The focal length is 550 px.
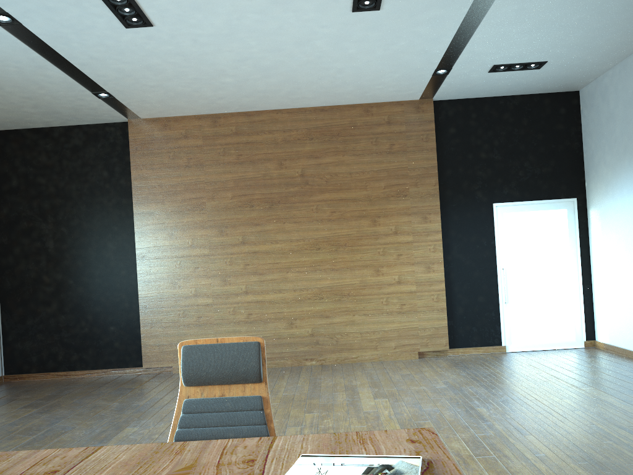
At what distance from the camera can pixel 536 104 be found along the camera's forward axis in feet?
26.0

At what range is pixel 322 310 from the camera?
25.9 feet

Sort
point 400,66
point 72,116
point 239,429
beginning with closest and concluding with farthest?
1. point 239,429
2. point 400,66
3. point 72,116

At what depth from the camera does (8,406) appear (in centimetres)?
645

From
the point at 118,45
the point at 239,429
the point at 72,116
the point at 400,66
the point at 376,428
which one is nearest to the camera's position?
the point at 239,429

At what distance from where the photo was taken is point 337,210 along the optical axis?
25.9 ft

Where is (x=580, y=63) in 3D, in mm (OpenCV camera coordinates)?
(3267, -2464, 6769)

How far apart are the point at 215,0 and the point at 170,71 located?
1.74 m

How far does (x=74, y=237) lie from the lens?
807 centimetres

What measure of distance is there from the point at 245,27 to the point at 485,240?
4583 mm

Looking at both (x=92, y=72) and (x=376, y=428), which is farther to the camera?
(x=92, y=72)

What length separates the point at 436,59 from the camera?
633 cm

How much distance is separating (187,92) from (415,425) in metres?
4.87

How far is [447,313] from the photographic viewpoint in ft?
26.1

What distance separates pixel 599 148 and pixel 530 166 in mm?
907

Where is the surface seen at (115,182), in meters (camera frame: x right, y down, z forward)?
(-2.95, -1.18, 8.05)

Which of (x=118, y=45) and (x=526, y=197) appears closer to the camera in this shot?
(x=118, y=45)

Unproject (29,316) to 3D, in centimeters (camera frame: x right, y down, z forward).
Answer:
(-422, 80, 807)

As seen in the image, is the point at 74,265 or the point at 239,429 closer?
the point at 239,429

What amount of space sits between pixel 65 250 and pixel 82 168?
1.24 meters

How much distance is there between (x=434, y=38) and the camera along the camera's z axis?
573 centimetres

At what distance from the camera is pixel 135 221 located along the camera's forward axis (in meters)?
7.95

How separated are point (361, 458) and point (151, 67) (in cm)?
550
